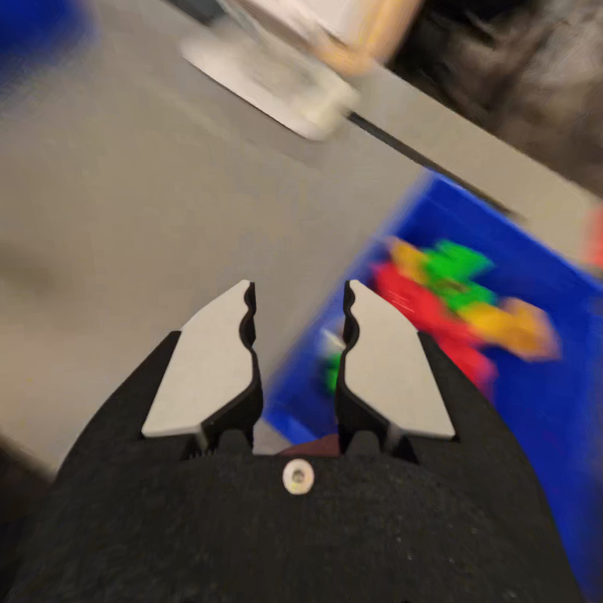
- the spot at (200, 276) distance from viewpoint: 0.290 metres.
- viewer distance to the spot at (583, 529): 0.265 metres.
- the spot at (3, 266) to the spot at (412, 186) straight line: 0.519 metres.
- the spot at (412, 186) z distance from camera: 0.398 metres.
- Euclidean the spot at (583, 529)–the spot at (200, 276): 0.491 metres.
